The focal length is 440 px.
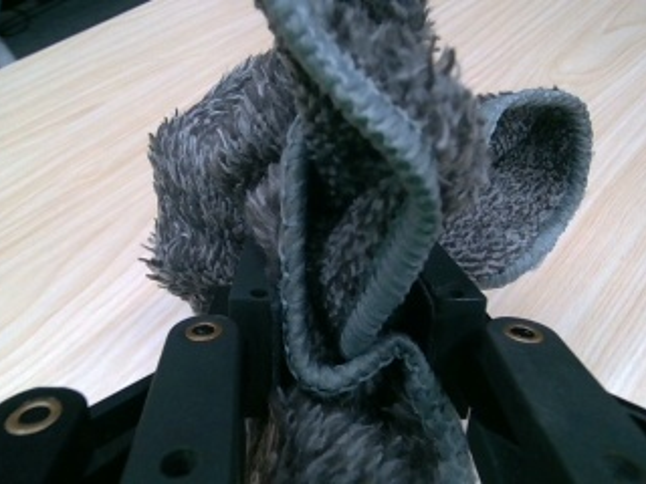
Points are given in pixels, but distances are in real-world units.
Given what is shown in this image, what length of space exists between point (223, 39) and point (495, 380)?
369 mm

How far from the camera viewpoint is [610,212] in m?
0.239

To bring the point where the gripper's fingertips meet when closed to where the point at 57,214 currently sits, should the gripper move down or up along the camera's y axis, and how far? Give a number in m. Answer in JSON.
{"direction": "up", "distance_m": 0.024}

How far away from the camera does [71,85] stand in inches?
12.99

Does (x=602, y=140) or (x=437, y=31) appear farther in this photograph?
(x=437, y=31)

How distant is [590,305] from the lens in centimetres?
20.7

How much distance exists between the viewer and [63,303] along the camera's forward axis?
0.214 metres

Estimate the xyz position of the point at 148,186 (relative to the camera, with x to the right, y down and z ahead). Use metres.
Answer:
(-0.107, -0.034, 0.262)

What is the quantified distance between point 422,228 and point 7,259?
0.252m

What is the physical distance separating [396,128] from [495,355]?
0.123ft

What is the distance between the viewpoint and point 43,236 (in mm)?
241

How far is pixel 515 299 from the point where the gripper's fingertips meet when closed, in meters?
0.130

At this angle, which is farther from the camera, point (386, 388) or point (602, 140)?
point (602, 140)

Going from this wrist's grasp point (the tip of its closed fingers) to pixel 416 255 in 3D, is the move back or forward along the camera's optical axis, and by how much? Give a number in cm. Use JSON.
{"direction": "back", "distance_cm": 4.4}

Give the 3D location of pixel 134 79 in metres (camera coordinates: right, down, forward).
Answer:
(-0.147, -0.126, 0.332)

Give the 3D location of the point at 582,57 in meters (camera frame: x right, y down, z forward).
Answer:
(0.189, -0.135, 0.328)

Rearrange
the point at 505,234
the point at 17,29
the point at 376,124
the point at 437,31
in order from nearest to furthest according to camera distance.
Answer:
the point at 376,124, the point at 505,234, the point at 437,31, the point at 17,29

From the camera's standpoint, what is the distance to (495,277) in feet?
0.446

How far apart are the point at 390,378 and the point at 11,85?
1.286 ft

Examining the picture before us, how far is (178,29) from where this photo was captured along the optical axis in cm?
37.6

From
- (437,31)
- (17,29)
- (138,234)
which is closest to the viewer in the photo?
(138,234)

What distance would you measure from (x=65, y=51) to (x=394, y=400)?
41.2 cm

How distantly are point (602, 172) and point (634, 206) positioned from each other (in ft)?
0.090

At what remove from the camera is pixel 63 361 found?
19.6 cm

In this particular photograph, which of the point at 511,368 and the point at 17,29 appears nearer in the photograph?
the point at 511,368

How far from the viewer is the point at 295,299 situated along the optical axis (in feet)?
0.262

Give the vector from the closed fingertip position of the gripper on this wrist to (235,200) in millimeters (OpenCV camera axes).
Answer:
(-25, -17, -10)
